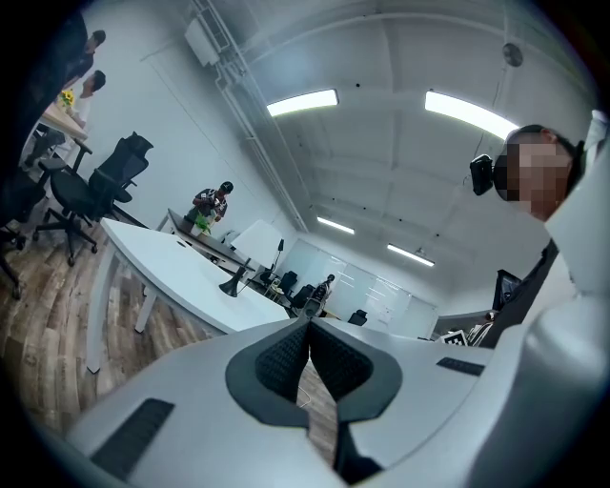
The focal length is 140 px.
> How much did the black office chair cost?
I can't tell the chair's price from the photo.
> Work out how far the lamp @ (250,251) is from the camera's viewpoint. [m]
About 0.56 m
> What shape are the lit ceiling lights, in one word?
Rectangular
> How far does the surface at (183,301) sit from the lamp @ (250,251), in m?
About 0.30 m
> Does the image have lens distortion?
Yes, the wide fisheye view bends straight lines and darkens the corners.
